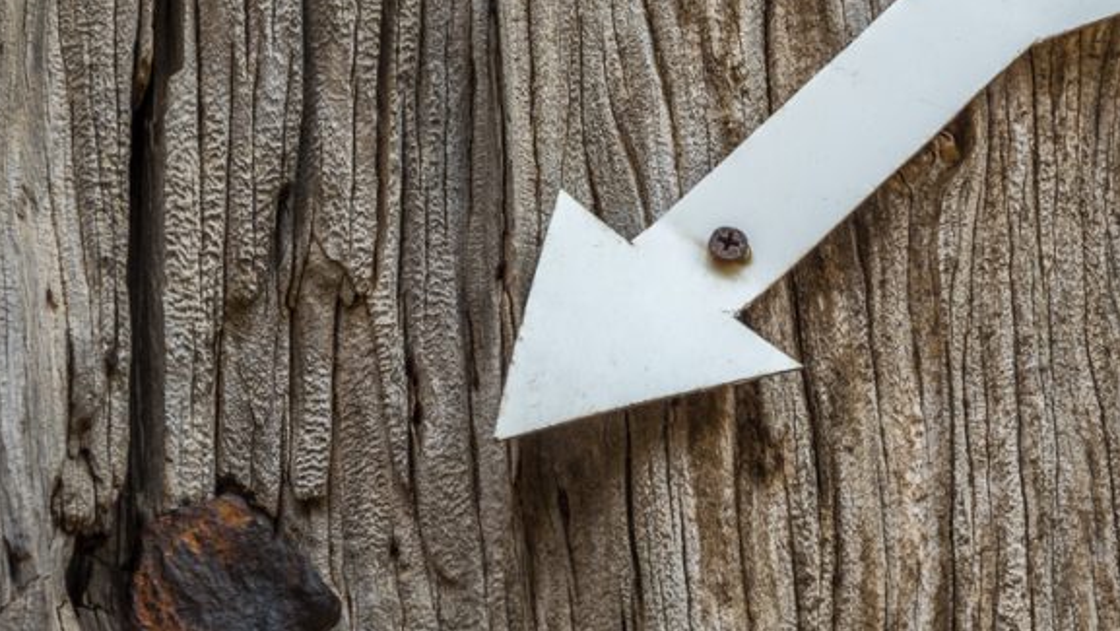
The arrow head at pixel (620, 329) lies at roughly 497 millimeters from the camera.
